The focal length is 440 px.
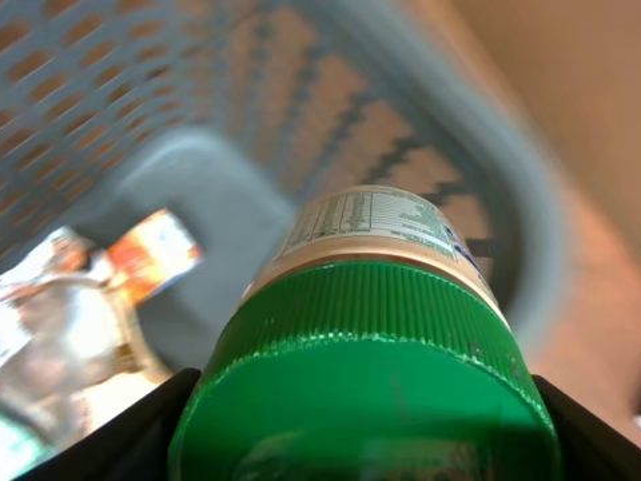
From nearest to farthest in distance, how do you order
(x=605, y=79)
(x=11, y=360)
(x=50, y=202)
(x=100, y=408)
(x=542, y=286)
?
(x=542, y=286), (x=100, y=408), (x=11, y=360), (x=50, y=202), (x=605, y=79)

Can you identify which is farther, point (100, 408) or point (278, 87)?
point (100, 408)

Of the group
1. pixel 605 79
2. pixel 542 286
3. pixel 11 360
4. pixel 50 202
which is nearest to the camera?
pixel 542 286

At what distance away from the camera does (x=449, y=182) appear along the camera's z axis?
9.16 inches

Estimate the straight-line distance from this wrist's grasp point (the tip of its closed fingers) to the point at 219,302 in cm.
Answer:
32.4

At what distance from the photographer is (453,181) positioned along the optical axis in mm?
229

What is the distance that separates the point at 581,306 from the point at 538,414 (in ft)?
1.732

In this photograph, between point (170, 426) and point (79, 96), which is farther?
point (79, 96)

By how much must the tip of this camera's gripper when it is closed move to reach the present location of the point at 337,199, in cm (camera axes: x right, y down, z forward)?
(-0.3, -4.5, 2.0)

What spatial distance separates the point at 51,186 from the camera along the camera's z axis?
0.343 m

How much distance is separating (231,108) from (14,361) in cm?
24.8

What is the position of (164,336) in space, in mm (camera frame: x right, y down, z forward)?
(-134, 83, 391)

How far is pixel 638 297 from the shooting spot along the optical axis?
1.705 feet

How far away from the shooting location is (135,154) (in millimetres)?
399

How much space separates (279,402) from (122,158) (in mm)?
374

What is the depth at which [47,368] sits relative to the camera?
0.333 metres

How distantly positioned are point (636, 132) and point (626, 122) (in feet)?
0.051

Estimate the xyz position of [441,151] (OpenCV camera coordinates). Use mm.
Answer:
(63, -46, 222)

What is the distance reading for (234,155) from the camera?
0.420 metres

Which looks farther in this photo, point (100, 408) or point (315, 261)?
point (100, 408)

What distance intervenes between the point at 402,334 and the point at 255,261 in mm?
358

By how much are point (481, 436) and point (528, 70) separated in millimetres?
560

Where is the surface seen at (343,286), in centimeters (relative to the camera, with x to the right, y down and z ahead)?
(0.4, 0.8, 7.3)

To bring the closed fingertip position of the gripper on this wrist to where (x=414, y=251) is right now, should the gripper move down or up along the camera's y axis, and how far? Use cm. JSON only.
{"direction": "up", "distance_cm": 3.2}

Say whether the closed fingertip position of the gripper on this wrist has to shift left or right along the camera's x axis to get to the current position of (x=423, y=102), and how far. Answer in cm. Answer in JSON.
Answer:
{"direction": "right", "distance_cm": 4.3}

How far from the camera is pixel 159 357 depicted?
38.7 cm

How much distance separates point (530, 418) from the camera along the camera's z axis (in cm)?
6.5
